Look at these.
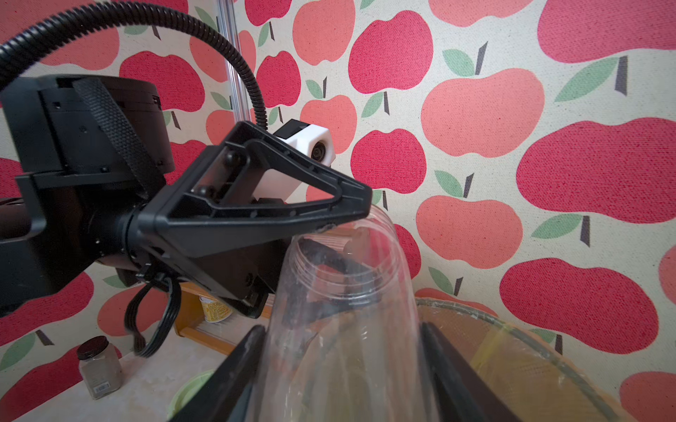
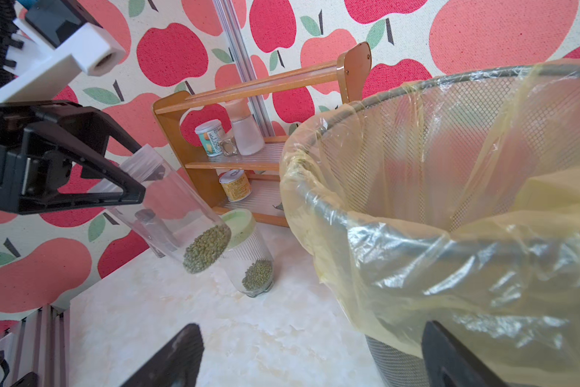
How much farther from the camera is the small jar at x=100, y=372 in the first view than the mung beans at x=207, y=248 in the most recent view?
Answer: 21.9 cm
